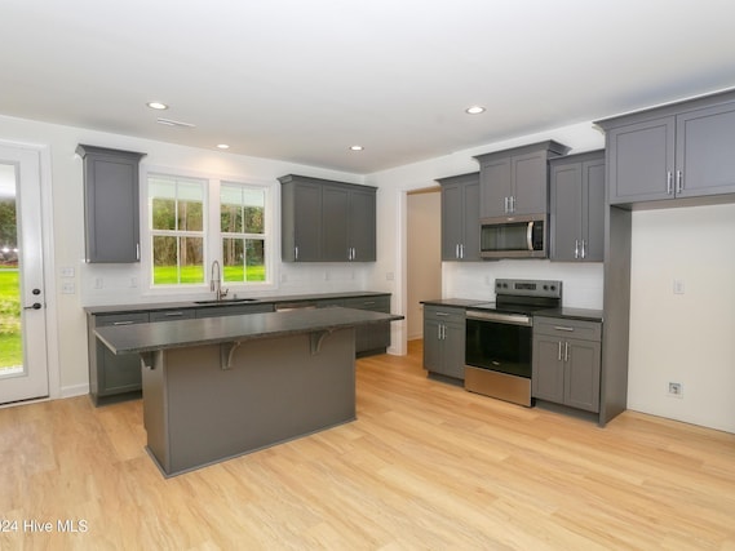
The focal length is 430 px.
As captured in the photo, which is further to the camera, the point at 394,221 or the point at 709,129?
the point at 394,221

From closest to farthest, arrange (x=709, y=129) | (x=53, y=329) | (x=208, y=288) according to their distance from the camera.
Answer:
(x=709, y=129)
(x=53, y=329)
(x=208, y=288)

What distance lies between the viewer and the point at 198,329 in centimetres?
287

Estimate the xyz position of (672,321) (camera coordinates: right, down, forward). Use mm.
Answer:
(2526, 386, 3480)

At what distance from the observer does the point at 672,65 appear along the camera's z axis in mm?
2765

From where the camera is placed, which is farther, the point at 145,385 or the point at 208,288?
the point at 208,288

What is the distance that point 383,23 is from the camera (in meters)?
2.38

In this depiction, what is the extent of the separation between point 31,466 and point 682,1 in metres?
4.64

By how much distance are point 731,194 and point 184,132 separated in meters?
4.65

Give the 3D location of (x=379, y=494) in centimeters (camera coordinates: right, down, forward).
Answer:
(7, 127, 251)

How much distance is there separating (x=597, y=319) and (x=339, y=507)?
245cm

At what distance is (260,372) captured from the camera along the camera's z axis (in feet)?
10.2

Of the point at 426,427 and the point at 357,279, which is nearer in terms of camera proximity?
the point at 426,427

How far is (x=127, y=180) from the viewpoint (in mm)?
4367

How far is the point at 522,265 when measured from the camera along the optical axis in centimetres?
457

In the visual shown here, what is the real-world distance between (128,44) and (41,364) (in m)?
3.17

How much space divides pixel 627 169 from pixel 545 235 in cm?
92

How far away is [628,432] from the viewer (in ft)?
10.8

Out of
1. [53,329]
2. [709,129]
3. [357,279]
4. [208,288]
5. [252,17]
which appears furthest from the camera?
[357,279]

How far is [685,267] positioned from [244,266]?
4.62 m

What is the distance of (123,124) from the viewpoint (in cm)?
416

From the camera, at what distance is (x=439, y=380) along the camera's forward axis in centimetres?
478

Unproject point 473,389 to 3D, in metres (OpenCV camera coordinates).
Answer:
(1.07, 1.15, 4.32)
